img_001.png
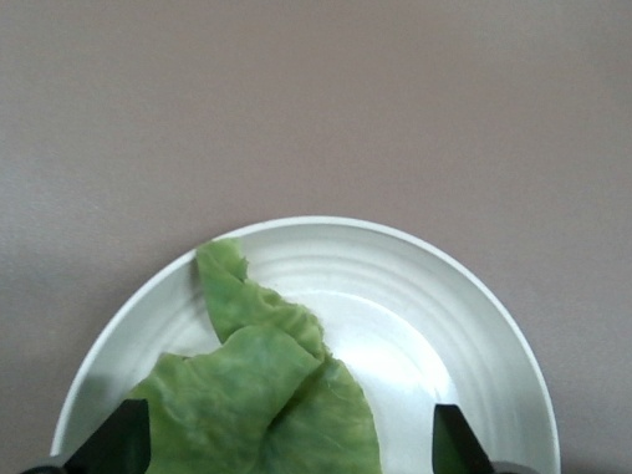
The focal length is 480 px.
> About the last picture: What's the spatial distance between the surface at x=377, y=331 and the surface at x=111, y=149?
142mm
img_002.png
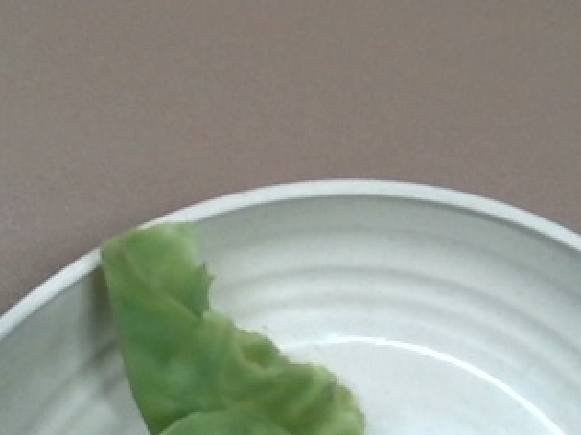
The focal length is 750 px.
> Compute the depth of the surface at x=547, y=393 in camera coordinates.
159mm
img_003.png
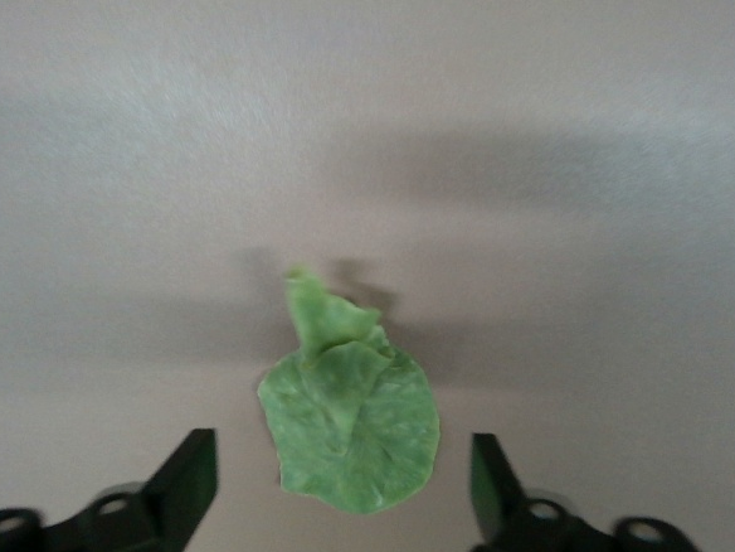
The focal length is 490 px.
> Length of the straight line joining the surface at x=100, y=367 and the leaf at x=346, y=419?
130mm
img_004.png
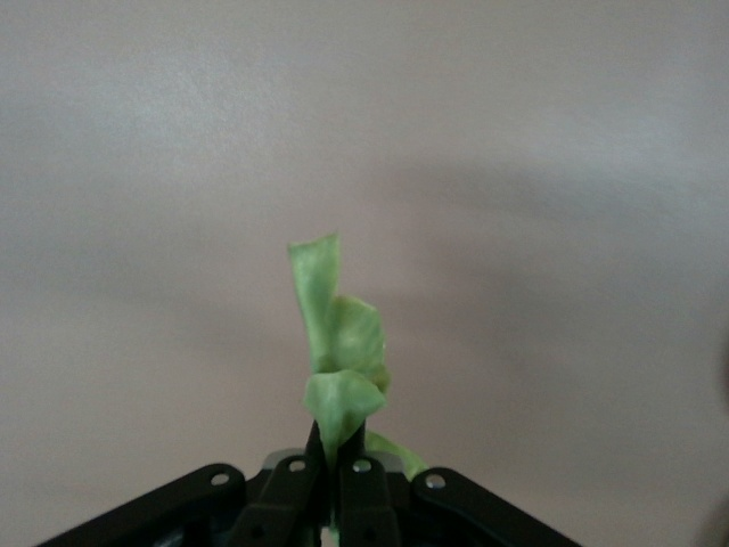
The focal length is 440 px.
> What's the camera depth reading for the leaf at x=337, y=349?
151mm
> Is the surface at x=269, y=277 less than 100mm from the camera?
no
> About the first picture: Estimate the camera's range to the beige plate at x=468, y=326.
209mm
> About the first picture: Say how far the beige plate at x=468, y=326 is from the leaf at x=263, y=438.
98mm
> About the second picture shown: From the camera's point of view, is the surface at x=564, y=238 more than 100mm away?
yes
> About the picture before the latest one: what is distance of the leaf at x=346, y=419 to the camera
245mm
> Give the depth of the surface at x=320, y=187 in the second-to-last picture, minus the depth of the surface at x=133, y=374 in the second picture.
93mm
